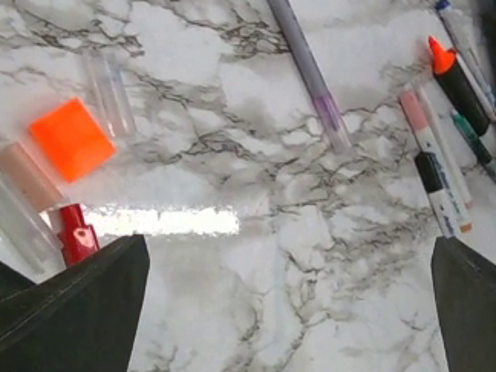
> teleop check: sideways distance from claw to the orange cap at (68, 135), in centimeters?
left: 10.2
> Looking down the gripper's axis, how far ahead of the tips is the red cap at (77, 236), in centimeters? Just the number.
6.5
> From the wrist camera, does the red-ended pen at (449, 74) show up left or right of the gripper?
right
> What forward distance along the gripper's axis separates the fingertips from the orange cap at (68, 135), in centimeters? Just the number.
10.0
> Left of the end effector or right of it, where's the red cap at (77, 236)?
left
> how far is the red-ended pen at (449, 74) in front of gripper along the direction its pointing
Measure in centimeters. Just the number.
29.6
